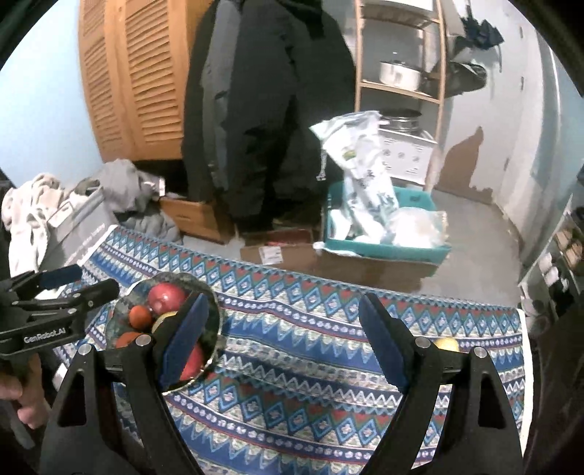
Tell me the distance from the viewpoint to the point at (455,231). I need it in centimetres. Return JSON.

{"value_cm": 105.8}

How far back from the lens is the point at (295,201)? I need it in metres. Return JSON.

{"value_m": 0.717}

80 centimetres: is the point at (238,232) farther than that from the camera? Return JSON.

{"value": true}

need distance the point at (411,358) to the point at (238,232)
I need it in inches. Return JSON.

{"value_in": 40.4}

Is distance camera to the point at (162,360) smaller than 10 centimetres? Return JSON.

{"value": true}

